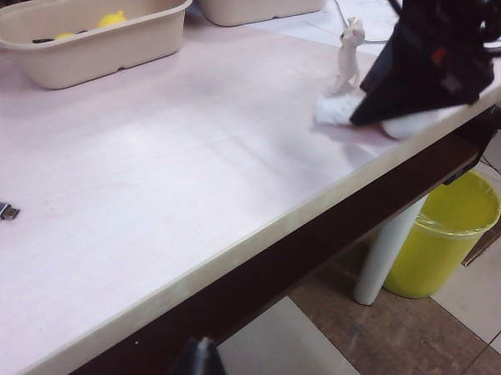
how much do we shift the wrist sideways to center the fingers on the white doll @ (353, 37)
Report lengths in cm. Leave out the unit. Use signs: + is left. -9.8
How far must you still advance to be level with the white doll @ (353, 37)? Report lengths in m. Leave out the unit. 0.271
